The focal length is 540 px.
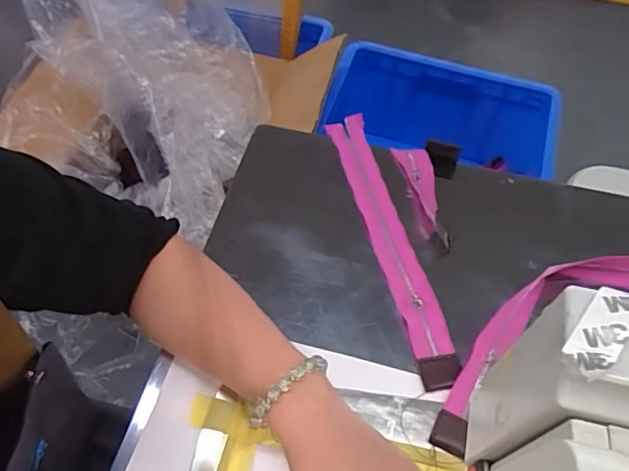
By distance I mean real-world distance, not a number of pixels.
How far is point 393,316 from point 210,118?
445mm

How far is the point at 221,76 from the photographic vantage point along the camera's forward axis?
0.845 meters

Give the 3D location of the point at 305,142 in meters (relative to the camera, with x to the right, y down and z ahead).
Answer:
(-0.009, -0.098, 0.566)

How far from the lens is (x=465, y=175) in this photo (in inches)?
22.08

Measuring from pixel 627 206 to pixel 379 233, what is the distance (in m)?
0.252

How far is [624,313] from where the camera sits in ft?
0.602

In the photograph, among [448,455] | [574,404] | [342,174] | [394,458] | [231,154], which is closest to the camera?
[574,404]

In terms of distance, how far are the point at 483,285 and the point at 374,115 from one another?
0.610 meters

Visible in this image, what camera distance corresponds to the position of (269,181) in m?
0.543

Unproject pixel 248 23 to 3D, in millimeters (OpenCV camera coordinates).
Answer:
(-123, -398, 1007)

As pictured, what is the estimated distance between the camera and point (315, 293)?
466 mm

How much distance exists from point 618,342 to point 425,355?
0.264m

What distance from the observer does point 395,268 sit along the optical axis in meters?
0.479

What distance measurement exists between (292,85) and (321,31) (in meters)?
0.219

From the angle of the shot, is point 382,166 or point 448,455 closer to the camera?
point 448,455

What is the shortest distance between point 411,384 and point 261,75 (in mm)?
580

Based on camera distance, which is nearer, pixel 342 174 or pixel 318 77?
pixel 342 174

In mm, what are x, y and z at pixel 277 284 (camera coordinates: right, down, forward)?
(-33, 42, 467)

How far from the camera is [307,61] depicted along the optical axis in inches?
32.70

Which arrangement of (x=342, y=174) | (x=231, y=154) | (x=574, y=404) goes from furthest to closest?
(x=231, y=154) → (x=342, y=174) → (x=574, y=404)

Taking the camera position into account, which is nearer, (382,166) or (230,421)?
(230,421)

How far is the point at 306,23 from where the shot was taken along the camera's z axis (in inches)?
38.46

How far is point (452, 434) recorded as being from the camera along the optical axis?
400mm
